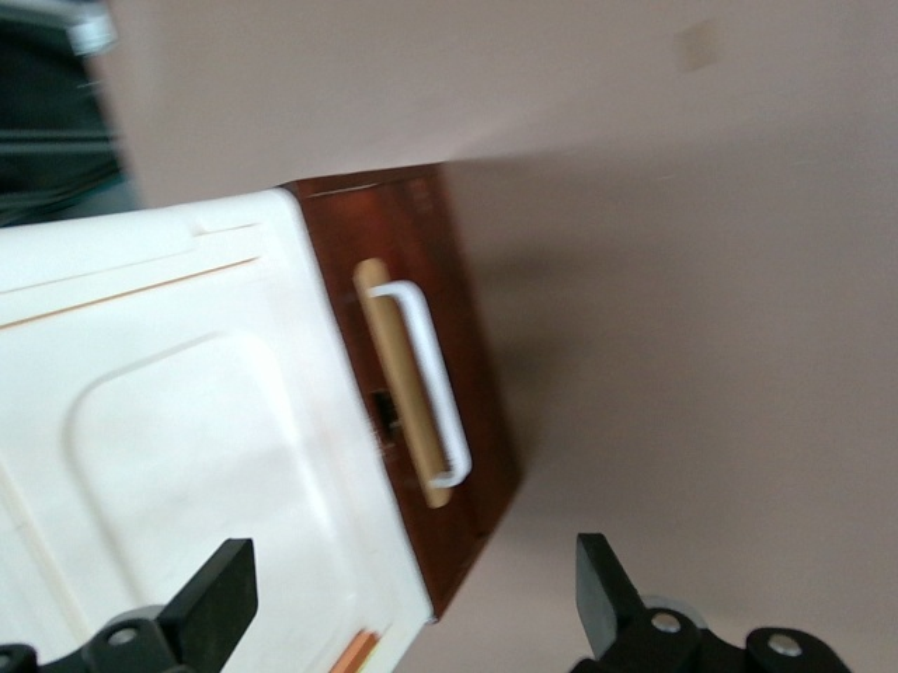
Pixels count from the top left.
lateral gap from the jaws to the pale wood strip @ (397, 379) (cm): 2.8 left
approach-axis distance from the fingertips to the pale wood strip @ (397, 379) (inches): 9.6
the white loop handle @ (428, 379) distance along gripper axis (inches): 9.7
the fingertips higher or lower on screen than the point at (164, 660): higher
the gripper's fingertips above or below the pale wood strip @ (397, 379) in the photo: below
